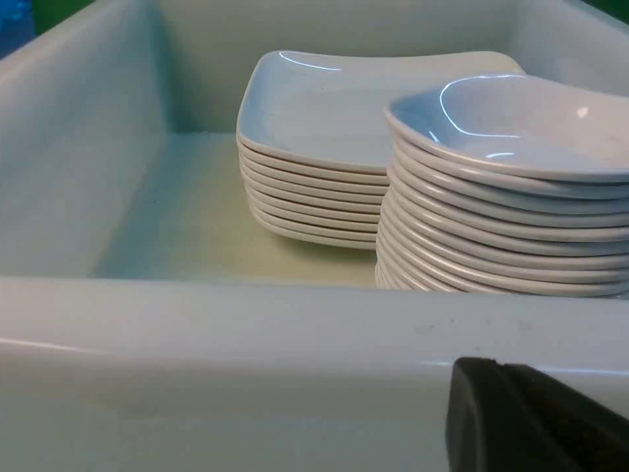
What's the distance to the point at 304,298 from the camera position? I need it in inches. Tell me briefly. I'd estimate 5.9 inches.
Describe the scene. A large pale bin holds two stacks of white dishes, with flat squarish ones behind and deeper ones at the front right. The left side of the bin is empty. A dark object pokes in at the bottom right, and bits of green and blue show at the top corners.
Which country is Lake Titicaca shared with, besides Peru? Lake Titicaca is shared between Peru and Bolivia.
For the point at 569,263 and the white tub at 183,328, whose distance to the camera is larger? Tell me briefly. The point at 569,263.
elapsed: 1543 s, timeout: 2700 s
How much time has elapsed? 1543 seconds.
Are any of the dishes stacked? Yes, the dishes are in stacks.
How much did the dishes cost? Can't tell from the photo.
